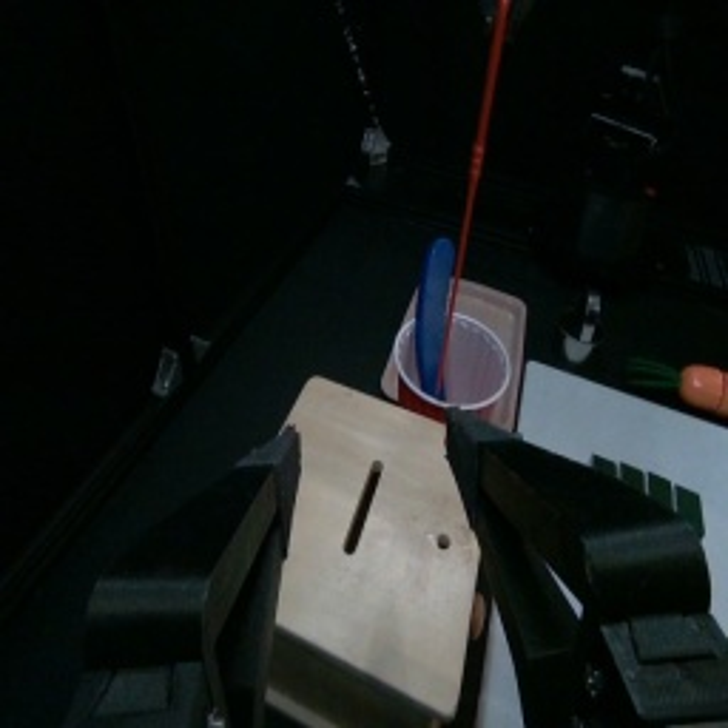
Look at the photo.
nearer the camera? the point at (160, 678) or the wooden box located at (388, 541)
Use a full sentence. Comparing how far the point at (160, 678) and the wooden box located at (388, 541) are from the camera, the nearer is the point at (160, 678).
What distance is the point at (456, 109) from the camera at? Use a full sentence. The point at (456, 109) is at a depth of 31.5 in.
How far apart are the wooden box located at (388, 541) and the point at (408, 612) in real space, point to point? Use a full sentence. The direct distance between the wooden box located at (388, 541) and the point at (408, 612) works out to 1.3 in.
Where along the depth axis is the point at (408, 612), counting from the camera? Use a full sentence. The camera's distance to the point at (408, 612) comes out to 9.5 in.
